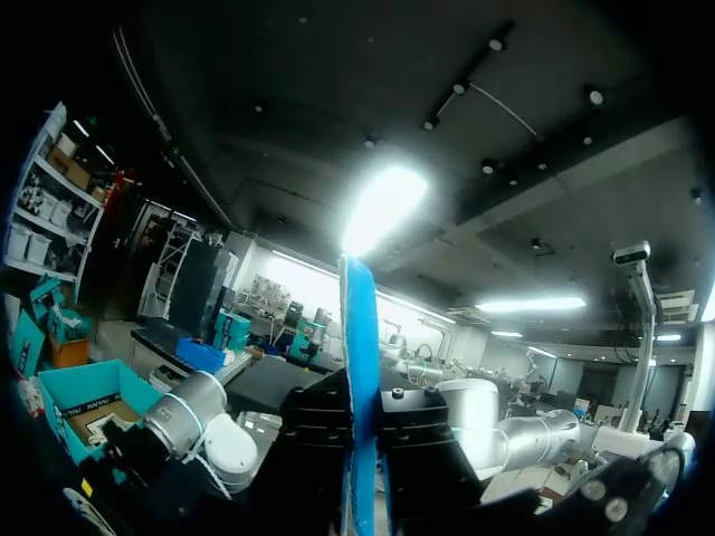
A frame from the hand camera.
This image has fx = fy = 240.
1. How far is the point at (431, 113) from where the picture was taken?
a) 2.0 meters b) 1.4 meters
b) 1.4 meters
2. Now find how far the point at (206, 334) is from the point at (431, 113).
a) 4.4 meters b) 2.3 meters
b) 2.3 meters
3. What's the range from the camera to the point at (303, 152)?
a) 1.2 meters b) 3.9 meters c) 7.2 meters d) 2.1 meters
d) 2.1 meters
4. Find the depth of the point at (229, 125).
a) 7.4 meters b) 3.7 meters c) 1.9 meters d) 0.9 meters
c) 1.9 meters
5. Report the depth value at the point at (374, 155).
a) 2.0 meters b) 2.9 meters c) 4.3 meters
a) 2.0 meters
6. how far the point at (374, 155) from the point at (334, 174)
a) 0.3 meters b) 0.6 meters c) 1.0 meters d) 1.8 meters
b) 0.6 meters
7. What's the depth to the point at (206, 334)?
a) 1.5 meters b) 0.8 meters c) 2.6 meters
a) 1.5 meters
